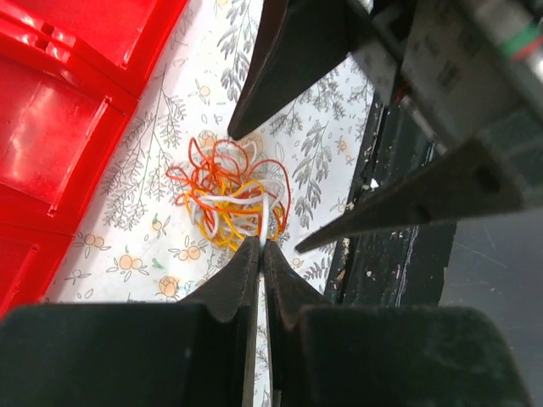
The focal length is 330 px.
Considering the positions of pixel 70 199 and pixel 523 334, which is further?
pixel 523 334

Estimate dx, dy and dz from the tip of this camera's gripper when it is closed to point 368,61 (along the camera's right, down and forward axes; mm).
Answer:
(50, -86, 5)

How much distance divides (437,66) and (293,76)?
0.080 meters

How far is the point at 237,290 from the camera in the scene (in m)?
0.087

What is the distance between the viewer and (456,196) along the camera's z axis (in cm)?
9.2

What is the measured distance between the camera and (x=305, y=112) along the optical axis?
33.4 cm

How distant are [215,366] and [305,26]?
0.442ft

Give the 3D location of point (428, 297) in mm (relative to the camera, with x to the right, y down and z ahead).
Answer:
(187, 103, 377)

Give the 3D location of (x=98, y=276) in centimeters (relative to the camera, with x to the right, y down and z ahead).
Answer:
(-14.8, 6.3, 29.5)

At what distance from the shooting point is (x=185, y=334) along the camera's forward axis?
1.26 inches

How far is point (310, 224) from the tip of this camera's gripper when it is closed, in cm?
19.6

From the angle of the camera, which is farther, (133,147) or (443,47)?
(133,147)

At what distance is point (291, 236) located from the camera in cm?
33.5

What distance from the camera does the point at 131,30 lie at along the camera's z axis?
29.1 cm

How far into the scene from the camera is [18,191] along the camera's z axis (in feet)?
0.894

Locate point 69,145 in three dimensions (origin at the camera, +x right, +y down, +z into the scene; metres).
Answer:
(-0.167, -0.052, 0.283)

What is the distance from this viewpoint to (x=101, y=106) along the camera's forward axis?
25.1 cm

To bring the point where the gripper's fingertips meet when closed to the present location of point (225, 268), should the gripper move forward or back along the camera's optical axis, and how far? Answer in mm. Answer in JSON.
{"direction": "back", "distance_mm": 45}

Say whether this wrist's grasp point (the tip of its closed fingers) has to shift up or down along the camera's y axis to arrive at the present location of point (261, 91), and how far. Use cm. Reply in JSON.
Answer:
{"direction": "up", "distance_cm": 7.4}

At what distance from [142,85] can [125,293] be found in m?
0.182

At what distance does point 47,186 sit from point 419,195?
11.49 inches

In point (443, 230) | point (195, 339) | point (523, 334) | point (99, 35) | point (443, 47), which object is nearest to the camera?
point (195, 339)

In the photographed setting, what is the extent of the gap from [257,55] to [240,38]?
190mm

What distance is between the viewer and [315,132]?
0.337 metres

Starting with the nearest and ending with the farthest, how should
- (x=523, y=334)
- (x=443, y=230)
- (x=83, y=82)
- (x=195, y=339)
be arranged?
(x=195, y=339), (x=83, y=82), (x=443, y=230), (x=523, y=334)

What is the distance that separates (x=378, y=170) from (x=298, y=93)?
0.204m

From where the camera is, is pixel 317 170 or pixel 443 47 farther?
pixel 317 170
